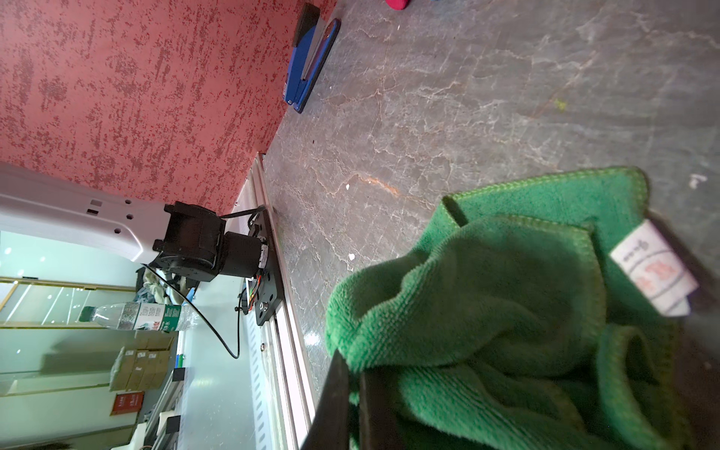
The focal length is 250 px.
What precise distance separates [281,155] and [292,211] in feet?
0.50

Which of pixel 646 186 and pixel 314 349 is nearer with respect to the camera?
pixel 646 186

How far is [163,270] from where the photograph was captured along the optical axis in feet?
1.03

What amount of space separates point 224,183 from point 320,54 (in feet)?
1.29

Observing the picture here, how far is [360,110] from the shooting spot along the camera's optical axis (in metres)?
0.31

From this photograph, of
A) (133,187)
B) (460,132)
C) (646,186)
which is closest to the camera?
(646,186)

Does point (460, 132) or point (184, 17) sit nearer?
point (460, 132)

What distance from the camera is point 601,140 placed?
5.11 inches

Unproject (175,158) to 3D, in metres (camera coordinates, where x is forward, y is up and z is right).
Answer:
(0.575, 0.131, -0.410)

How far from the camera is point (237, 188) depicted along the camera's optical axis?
2.206 feet

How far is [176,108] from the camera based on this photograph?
52.1 cm

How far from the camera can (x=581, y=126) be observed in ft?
0.45

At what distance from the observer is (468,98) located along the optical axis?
0.649 feet

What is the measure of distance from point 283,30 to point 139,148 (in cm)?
38.2

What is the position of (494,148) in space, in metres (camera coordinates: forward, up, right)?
(0.172, 0.046, 0.095)

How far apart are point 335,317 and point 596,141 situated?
0.16 metres

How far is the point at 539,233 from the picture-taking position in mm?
133
